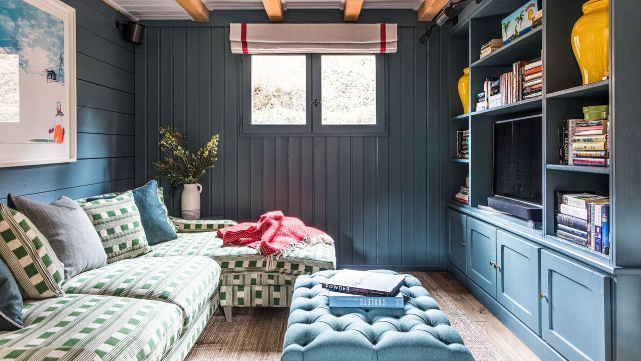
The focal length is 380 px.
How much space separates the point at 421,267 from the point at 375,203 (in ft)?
2.46

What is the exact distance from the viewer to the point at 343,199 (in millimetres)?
3570

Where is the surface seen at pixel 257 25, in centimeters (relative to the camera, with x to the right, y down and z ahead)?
(-57, -139, 345)

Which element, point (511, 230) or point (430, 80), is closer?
point (511, 230)

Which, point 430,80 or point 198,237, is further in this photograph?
point 430,80

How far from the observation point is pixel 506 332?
241cm

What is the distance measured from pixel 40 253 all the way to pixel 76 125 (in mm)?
1298

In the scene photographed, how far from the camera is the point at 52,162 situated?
2.46m

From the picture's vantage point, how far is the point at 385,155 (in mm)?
3564

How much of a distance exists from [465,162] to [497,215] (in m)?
0.75

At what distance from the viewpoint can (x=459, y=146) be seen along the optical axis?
344 cm

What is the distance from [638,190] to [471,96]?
5.29 ft

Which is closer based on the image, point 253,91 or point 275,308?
point 275,308

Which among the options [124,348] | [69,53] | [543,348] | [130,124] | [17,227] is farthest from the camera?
[130,124]

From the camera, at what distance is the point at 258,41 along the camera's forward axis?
11.3 ft

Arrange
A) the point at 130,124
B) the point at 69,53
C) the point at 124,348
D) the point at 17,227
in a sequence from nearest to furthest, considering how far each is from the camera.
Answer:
the point at 124,348 < the point at 17,227 < the point at 69,53 < the point at 130,124

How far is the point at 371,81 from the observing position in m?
3.56

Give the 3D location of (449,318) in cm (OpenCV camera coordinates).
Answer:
(88, 93, 260)

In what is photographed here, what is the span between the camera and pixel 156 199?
2.88 m

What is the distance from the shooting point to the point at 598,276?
166cm

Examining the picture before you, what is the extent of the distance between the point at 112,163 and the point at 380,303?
264cm

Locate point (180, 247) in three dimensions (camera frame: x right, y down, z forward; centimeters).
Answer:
(-96, 46, 262)

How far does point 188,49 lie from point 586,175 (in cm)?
324
